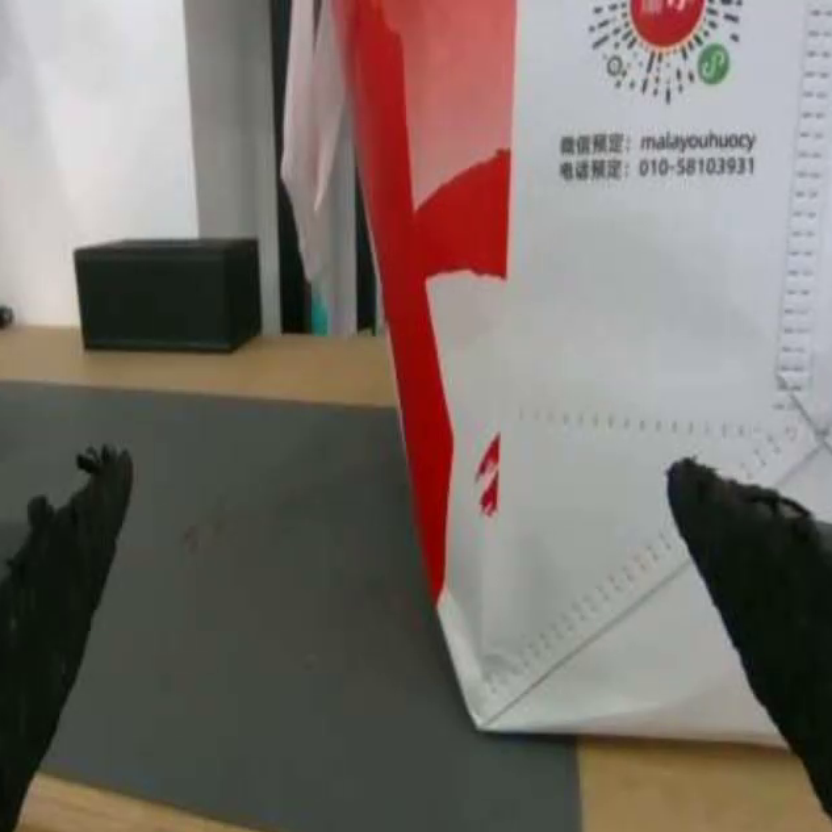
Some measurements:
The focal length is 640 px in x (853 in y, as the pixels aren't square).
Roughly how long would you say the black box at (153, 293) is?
Roughly 22.4 cm
